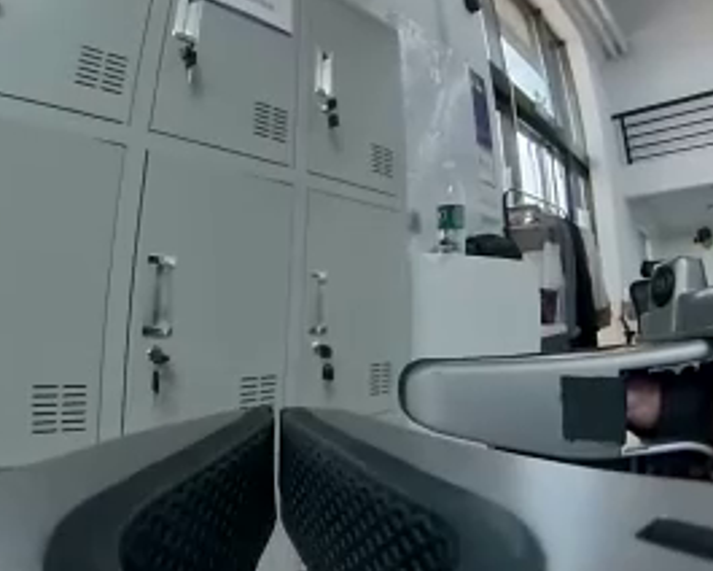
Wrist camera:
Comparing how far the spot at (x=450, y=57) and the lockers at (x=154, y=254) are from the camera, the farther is the spot at (x=450, y=57).
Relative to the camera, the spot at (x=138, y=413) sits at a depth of 48.1 centimeters.
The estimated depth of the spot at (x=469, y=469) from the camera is 8.5 centimeters.
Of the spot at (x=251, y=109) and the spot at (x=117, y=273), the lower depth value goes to the spot at (x=117, y=273).
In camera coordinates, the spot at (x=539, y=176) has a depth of 367.7 centimeters.
